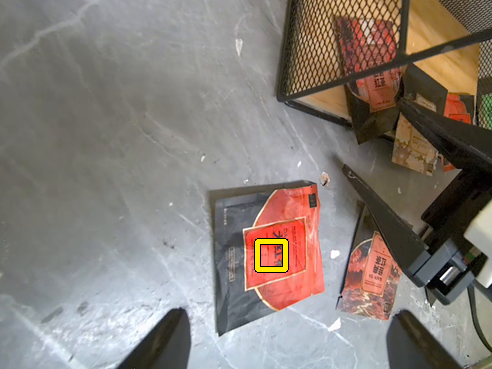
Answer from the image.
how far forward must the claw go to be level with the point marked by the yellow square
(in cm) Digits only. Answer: 8.9
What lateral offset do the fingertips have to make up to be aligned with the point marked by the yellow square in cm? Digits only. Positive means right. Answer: -0.8
